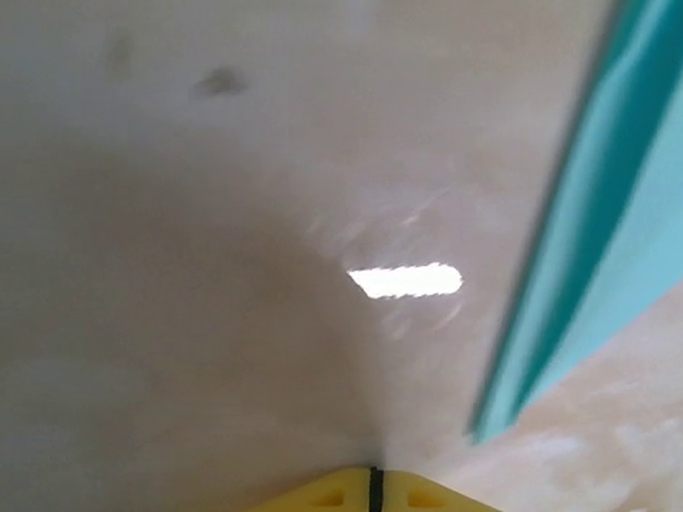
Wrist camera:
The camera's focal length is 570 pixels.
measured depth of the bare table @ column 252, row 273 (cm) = 7.0
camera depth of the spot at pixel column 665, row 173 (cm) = 8.8
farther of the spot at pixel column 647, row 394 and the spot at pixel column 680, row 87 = spot at pixel column 647, row 394
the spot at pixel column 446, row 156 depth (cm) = 7.3
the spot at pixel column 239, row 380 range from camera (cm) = 7.5
